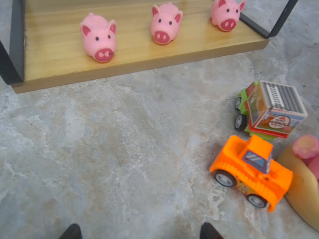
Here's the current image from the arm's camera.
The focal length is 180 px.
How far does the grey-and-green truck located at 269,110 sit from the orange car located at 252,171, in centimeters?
Around 4.1 centimeters.
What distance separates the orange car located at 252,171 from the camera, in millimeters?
119 millimeters, roughly.
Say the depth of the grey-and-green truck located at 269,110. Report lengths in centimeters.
About 13.2 centimeters.
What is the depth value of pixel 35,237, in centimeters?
It's 9.6 centimeters away.
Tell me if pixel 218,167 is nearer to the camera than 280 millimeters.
yes
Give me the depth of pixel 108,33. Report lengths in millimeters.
Depth: 167 millimeters.
